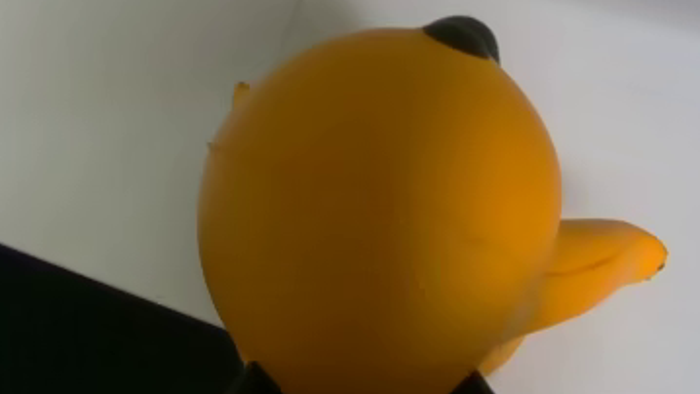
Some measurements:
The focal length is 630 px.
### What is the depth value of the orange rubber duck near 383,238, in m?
Somewhere near 0.074 m.

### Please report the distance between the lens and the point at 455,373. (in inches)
Depth: 3.0 in.

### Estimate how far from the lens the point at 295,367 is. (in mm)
It's about 78 mm away.

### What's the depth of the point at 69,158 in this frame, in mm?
Close to 200 mm.

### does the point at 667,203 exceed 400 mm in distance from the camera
No.

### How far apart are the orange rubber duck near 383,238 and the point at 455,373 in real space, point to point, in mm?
Somewhere around 18 mm.

